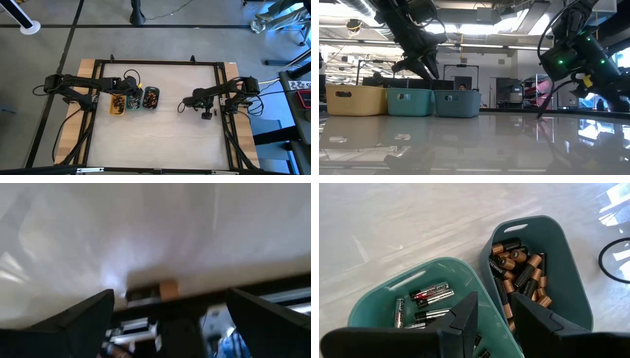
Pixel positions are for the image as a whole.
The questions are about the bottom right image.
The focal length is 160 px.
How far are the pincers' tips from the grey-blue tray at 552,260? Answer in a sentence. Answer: The separation between the fingertips and the grey-blue tray at 552,260 measures 140 mm.
